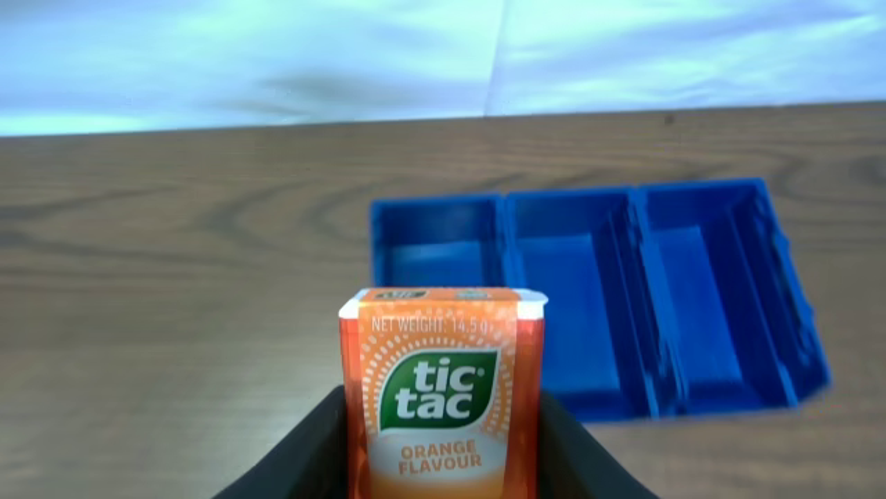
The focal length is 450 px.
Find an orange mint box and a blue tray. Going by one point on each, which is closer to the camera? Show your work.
Orange mint box: at (440, 344), depth ≈ 7.0 cm
Blue tray: at (724, 344), depth ≈ 36.7 cm
Comparison: 7.0 < 36.7
Closer: orange mint box
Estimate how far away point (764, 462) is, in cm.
34.6
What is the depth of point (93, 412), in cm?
34.8
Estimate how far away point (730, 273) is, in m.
0.363
